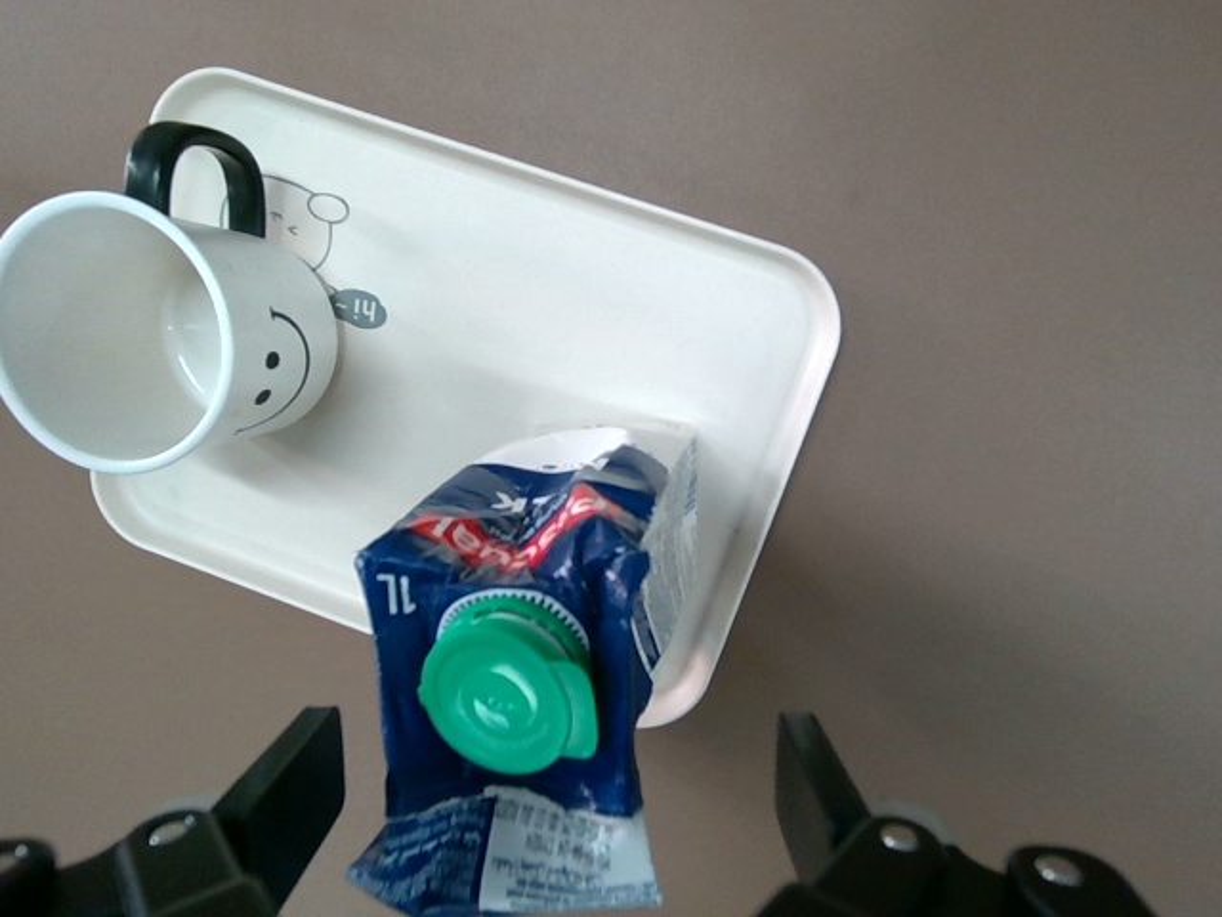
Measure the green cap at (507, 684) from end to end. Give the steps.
Actual size ≈ 3.3 cm
Opposite edges: (507, 591), (507, 772)
Size in pixels = 772 − 591 = 181 px
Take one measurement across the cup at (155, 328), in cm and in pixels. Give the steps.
Actual size ≈ 9.0 cm
Opposite edges: (81, 191), (216, 441)
Size in pixels = √((216 − 81)² + (441 − 191)²) = 284 px
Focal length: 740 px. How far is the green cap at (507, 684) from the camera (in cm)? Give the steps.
Depth = focal length × actual size ÷ size in pixels = 740 × 3.3 ÷ 181 = 13.5 cm
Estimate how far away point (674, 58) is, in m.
0.30
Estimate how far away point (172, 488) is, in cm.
35.5
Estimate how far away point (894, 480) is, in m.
0.31
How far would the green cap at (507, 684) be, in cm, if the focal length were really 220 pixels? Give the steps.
Depth = focal length × actual size ÷ size in pixels = 220 × 3.3 ÷ 181 = 4.0 cm
